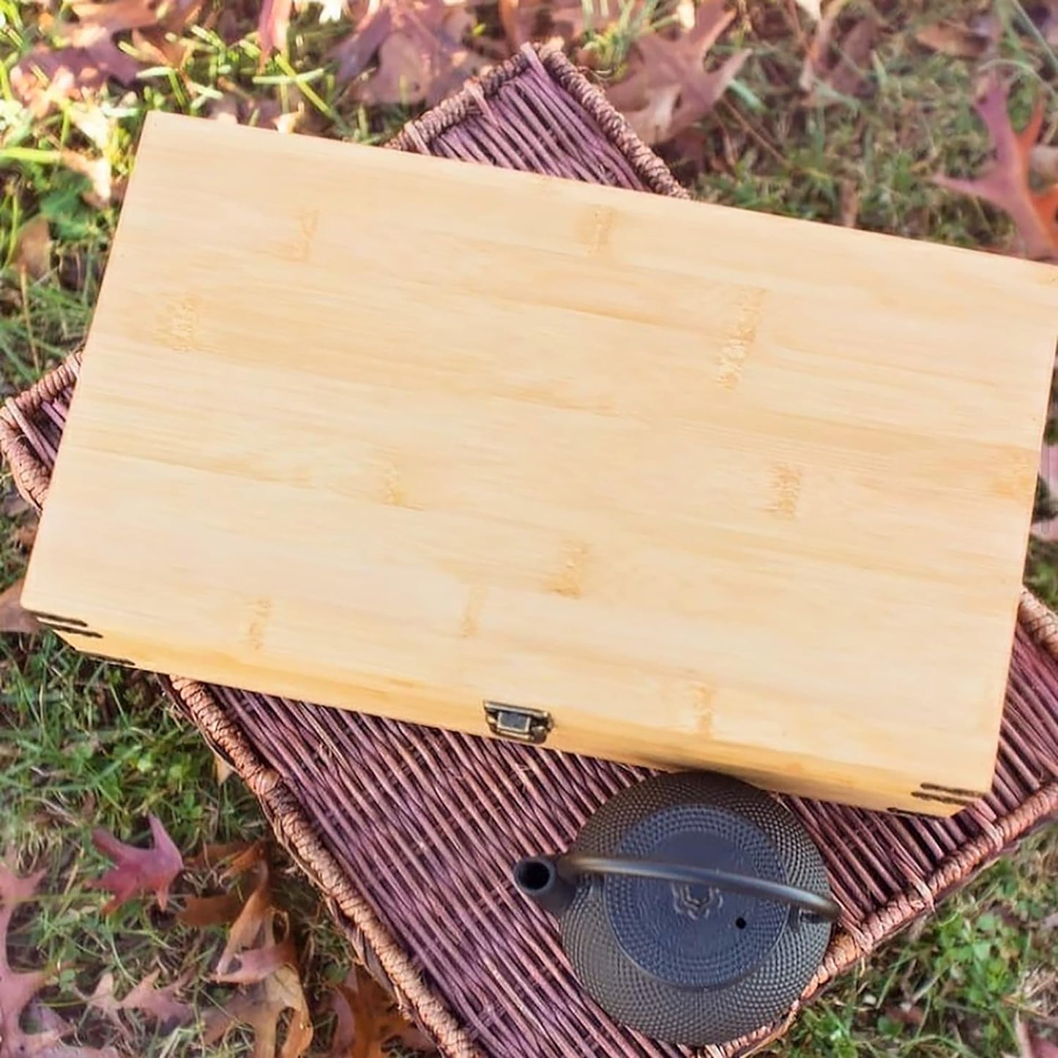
Q: Find the true width of the cast iron teapot. No need to be exact.
A: Roughly 14 cm.
Q: Tell me if the red-brown leaf seen at <138, 867> would slide into a 10 cm opening without touching the sides. Write 1 for yes and 0 for no.
A: 1
Q: Measure longest side of the metal clasp latch. No need to be exact.
A: Approximately 3 cm.
